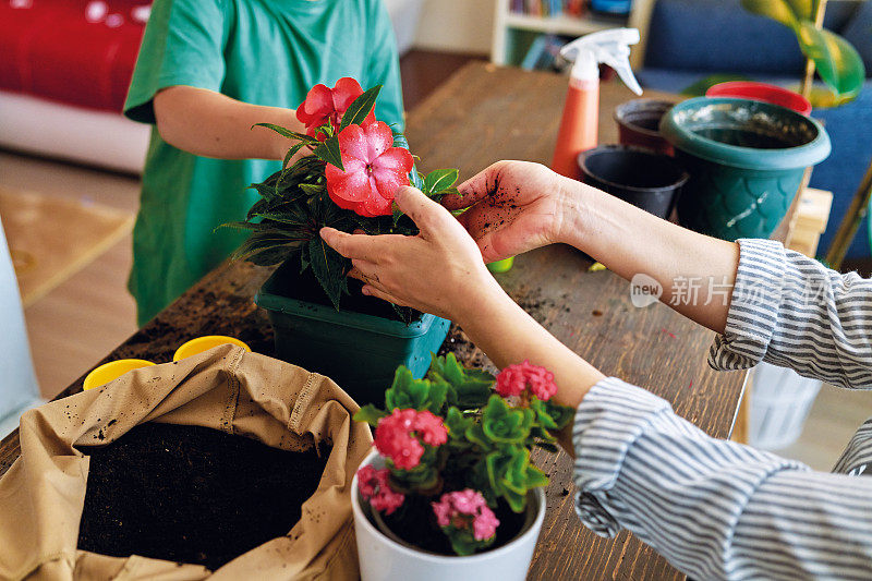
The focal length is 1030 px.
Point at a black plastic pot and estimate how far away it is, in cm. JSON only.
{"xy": [634, 177], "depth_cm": 138.6}
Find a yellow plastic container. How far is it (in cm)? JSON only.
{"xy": [206, 346], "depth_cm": 110.7}
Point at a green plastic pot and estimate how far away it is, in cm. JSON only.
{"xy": [348, 339], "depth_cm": 104.4}
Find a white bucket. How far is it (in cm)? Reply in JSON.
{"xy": [778, 406], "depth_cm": 189.9}
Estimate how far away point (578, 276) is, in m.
1.326
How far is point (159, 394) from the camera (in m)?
0.972
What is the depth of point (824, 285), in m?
1.054
